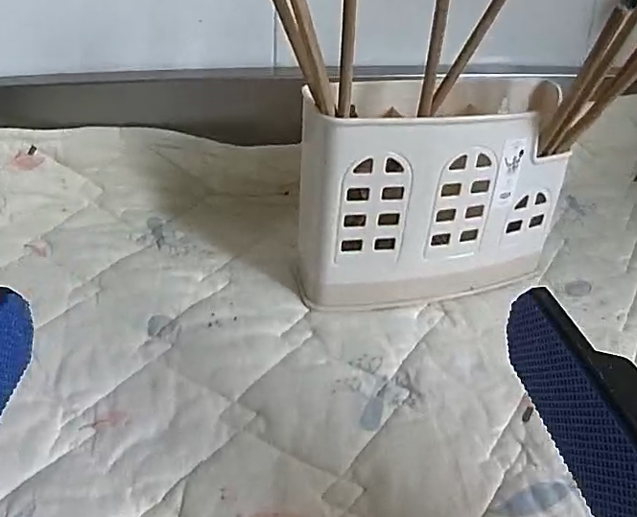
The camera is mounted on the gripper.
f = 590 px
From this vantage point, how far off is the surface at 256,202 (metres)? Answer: The surface at 256,202 sits about 0.516 metres away.
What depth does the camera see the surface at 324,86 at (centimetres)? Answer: It's about 31.7 centimetres away.
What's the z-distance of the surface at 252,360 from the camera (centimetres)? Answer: Maybe 36.7 centimetres.
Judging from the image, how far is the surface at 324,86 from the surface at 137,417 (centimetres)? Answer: Roughly 21.5 centimetres in a straight line.
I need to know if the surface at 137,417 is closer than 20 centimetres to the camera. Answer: no
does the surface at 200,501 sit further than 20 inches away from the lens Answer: no
